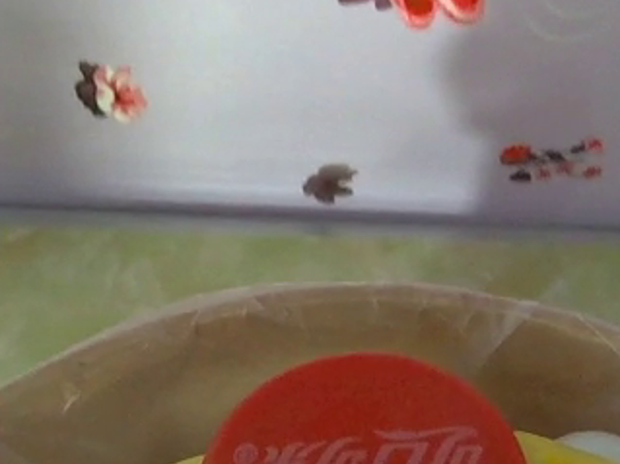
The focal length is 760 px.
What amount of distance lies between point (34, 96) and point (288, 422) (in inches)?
15.19

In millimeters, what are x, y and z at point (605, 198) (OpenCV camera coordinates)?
(197, -22, 493)

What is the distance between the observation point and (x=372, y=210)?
1.651 feet

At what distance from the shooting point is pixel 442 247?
48.9 cm

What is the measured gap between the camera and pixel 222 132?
44.2 cm

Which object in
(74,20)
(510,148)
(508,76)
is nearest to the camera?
(74,20)

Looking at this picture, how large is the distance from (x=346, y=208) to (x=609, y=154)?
0.170 meters

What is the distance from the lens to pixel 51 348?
0.439 metres

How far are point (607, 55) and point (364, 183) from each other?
167mm

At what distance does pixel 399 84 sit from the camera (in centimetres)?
40.7

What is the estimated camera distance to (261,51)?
0.388 meters

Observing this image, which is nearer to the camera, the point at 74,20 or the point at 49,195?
the point at 74,20

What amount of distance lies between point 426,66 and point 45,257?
255 millimetres

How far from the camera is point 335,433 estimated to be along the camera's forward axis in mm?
74

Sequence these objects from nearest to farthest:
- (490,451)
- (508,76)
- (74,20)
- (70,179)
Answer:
(490,451)
(74,20)
(508,76)
(70,179)

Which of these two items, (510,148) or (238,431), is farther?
(510,148)

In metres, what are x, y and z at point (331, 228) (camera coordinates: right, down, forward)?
(0.015, -0.003, 0.494)

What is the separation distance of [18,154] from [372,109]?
0.215 metres

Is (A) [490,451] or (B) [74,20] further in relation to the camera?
(B) [74,20]

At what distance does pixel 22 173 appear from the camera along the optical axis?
1.564 ft

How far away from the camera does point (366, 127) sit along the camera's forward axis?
43.7 centimetres

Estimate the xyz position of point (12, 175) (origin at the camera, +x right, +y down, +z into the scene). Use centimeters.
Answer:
(-18.4, -3.6, 47.9)
